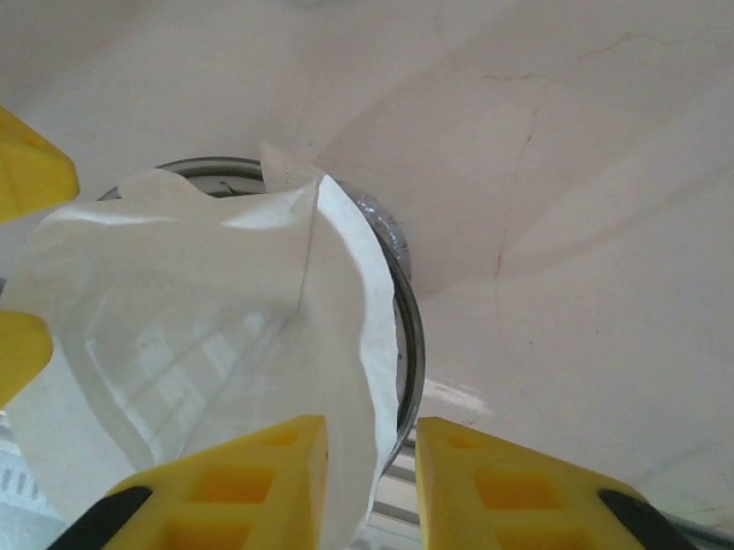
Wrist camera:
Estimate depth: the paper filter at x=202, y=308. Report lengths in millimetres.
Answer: Somewhere near 130mm.
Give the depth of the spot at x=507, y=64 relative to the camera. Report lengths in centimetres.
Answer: 27.0cm or so.
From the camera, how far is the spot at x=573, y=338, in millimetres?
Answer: The camera is 297mm from the spot at x=573, y=338.
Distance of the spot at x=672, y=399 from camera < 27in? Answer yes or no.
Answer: Yes
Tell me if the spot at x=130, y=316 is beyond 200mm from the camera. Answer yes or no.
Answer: No
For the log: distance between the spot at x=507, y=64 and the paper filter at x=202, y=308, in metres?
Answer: 0.230m
